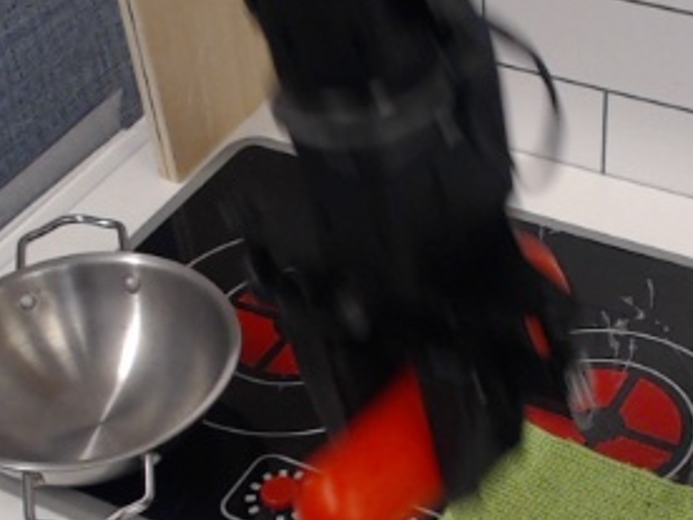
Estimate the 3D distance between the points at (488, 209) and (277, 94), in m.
0.062
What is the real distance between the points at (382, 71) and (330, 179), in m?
0.035
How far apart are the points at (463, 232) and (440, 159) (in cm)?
1.8
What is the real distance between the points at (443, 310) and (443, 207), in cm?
2.5
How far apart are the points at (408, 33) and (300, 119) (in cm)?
3.0
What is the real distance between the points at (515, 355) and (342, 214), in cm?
5.3
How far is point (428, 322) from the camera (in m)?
0.377
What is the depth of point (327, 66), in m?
0.328
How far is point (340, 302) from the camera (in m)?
0.392
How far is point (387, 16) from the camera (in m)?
0.319
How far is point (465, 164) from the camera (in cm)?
36.4
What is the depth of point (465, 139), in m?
0.360
